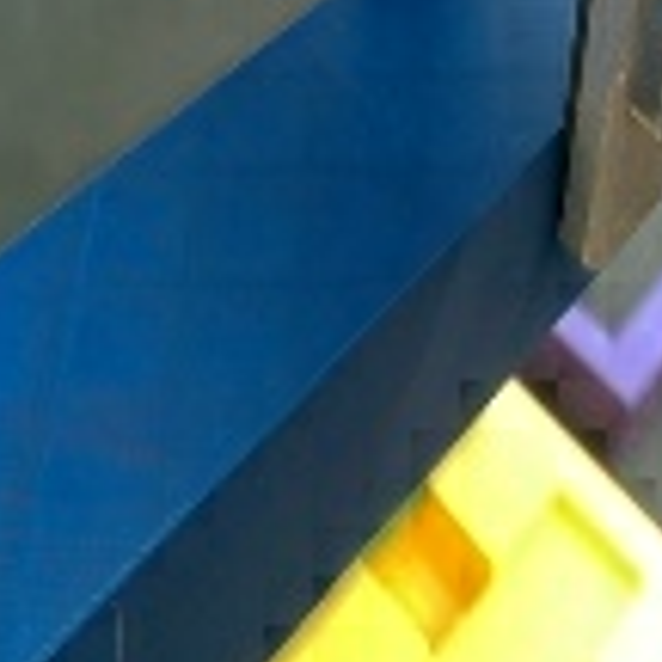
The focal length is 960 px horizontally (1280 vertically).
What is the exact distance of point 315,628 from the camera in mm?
318

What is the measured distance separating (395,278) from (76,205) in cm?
4.3

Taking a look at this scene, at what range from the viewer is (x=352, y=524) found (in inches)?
5.38

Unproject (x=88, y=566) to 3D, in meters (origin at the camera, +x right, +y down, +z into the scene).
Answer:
(-0.025, 0.018, 0.104)

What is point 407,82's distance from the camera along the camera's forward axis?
13.9 cm

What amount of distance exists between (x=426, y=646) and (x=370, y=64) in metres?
0.205

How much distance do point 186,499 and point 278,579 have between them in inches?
0.95

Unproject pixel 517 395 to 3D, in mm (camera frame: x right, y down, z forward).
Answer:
(70, 18, 354)

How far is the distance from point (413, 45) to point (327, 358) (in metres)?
0.046

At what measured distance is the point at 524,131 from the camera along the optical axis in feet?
0.434

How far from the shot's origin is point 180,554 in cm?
10.9

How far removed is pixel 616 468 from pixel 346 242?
30.4 centimetres

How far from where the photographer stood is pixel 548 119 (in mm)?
133

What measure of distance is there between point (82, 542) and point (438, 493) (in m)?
0.243

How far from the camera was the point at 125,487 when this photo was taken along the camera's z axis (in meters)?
0.109

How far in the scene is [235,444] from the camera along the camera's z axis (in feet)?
0.362

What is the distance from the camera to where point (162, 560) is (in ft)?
0.351

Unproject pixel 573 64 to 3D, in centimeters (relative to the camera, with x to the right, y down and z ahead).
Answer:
(3.3, -2.7, 12.5)
